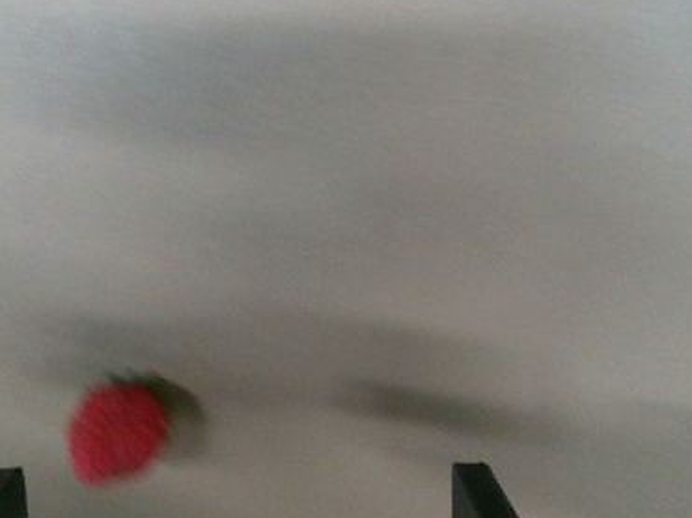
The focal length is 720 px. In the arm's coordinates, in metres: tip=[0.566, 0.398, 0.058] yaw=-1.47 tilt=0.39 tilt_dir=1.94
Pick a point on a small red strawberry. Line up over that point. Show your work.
Small red strawberry: pixel (120, 425)
Going straight down, the gripper lands at: (317, 381)
Offset right in the image ≈ -0.060 m
Offset up in the image ≈ -0.019 m
Image right, in the arm's axes = (cos(yaw), sin(yaw)) = (cos(-1.47), sin(-1.47)) = (0.101, -0.995)
Image up, in the arm's axes = (-sin(yaw), cos(yaw)) = (0.995, 0.101)
Move = offset right × image right + offset up × image up = -0.060 × (0.101, -0.995) + (-0.019) × (0.995, 0.101) = (-0.025, 0.058) m
Goal = tip + move = (0.566, 0.398) + (-0.025, 0.058) = (0.541, 0.456) m
Length of the move = √((-0.025)² + 0.058²) = 0.063 m
Lined up before the move (within 0.02 m)? 0.063 ≥ 0.02, so no
